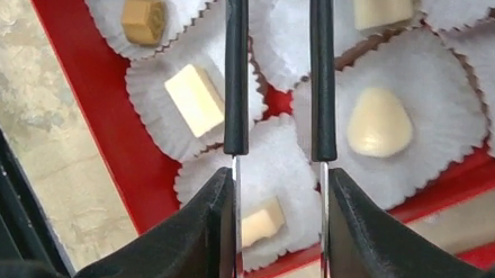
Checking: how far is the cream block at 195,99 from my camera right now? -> 26.7 centimeters.
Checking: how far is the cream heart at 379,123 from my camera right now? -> 23.6 centimeters.
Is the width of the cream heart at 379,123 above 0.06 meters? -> No.
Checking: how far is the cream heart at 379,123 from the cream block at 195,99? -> 10.0 centimeters.
